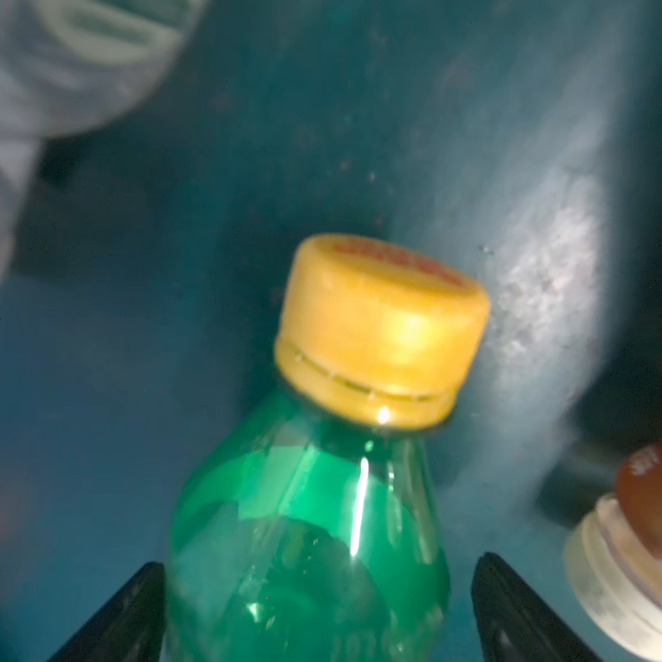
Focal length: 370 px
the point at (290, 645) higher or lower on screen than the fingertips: Lower.
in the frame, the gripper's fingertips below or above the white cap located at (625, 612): Above.
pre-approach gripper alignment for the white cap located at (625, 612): Right by 7.4 cm, then down by 0.1 cm.
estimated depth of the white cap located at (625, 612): 8.7 cm.
